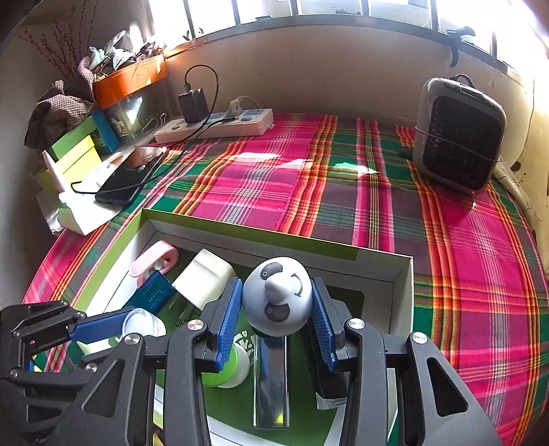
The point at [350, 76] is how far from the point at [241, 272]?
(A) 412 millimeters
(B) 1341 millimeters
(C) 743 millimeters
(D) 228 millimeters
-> A
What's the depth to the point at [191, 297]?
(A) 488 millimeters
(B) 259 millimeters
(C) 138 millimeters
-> C
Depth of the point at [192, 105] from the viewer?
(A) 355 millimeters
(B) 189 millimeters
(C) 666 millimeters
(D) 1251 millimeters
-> A
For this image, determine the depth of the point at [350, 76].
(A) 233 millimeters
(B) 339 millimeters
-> B
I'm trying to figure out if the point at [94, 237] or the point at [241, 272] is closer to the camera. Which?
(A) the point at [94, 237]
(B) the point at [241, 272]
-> B
